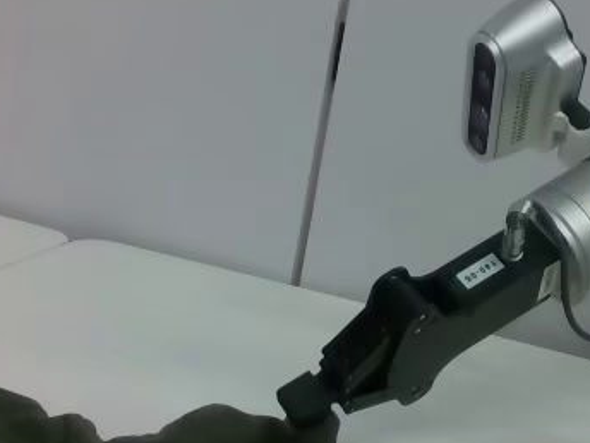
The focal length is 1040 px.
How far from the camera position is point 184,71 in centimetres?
81.1

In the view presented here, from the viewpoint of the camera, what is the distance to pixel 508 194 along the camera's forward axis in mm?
759

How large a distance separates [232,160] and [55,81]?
15.9 cm

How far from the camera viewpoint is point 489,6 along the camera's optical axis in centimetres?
73.0

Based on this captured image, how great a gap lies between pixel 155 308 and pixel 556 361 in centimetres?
28.7

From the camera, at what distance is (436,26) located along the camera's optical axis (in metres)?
0.745

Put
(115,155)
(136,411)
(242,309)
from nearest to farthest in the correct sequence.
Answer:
(136,411)
(242,309)
(115,155)

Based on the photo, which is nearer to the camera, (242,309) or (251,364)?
(251,364)

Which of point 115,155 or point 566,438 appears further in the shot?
point 115,155

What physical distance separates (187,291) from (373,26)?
23.3cm

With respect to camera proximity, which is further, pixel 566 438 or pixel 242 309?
pixel 242 309

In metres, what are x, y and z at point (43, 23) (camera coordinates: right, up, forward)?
(-0.198, 0.156, 0.838)

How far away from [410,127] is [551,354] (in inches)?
7.67

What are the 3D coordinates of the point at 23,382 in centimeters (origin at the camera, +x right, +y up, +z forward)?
(-14.6, -8.6, 56.0)

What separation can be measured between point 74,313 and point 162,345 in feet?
0.235

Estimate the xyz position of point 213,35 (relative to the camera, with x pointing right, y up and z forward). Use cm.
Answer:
(-6.1, 14.1, 79.8)

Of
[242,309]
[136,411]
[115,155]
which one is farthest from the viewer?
[115,155]

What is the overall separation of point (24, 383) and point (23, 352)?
4.5cm

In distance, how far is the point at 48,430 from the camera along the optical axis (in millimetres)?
472

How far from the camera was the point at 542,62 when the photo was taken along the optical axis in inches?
20.17

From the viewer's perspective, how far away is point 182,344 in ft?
2.149

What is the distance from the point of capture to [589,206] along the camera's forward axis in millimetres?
483

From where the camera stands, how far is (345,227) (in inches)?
31.60
